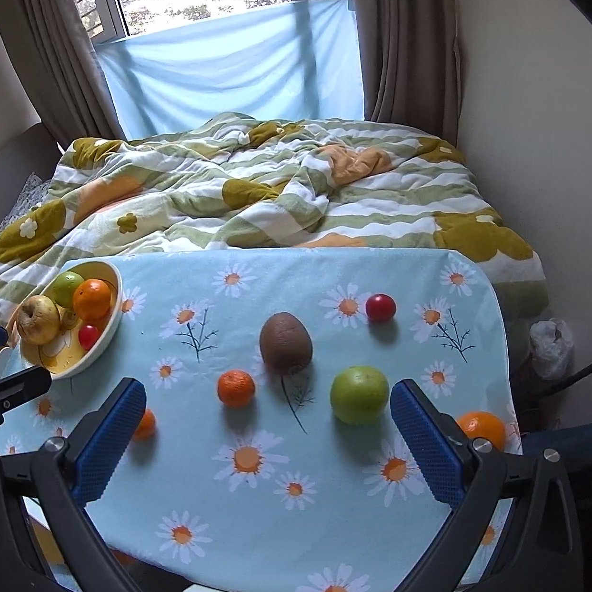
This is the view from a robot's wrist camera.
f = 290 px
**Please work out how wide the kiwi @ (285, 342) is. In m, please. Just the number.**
0.05

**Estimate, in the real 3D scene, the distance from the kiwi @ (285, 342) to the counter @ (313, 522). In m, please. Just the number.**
0.17

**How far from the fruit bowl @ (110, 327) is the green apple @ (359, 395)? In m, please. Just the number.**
0.28

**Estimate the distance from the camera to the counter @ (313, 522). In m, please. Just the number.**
0.19

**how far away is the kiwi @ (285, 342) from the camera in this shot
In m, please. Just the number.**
0.27

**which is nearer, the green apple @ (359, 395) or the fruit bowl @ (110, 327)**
green apple

